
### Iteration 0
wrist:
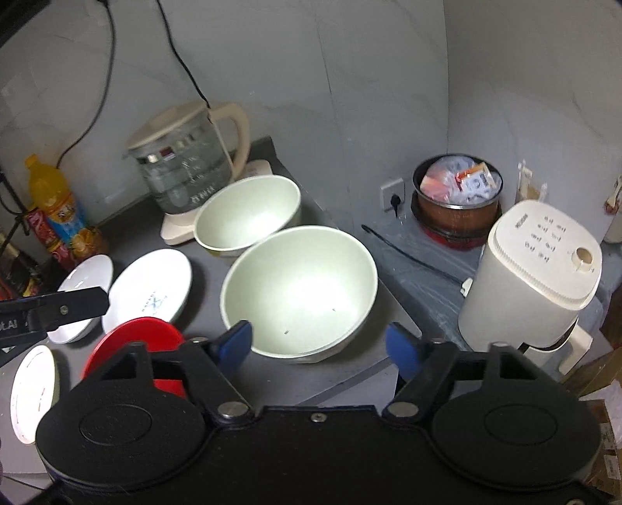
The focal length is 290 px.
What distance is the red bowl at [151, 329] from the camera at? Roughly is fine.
~28 centimetres
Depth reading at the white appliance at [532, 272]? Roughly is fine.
~31 centimetres

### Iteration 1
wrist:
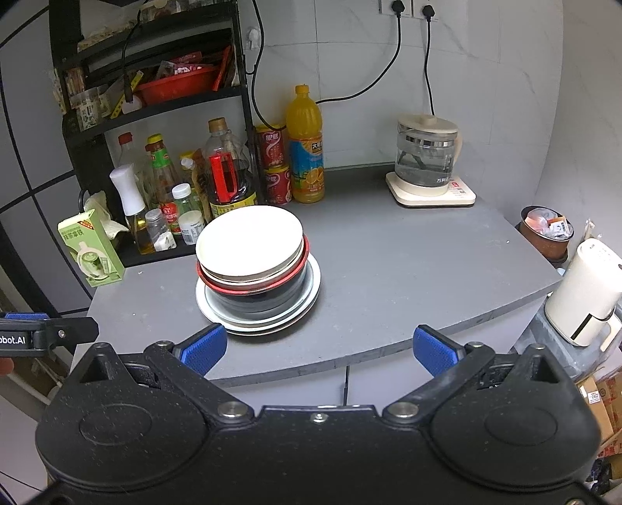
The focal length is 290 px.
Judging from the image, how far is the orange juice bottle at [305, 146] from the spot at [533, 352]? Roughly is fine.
~63 centimetres
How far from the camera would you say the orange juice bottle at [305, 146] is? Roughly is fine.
~62 centimetres
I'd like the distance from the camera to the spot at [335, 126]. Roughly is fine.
~70 centimetres
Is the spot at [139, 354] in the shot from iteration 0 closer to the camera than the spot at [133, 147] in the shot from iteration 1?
yes
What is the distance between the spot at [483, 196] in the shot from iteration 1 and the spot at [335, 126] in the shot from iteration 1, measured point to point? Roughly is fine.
~64 centimetres
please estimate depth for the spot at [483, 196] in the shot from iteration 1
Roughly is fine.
~95 centimetres
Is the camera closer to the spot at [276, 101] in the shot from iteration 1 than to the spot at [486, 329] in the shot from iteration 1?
no
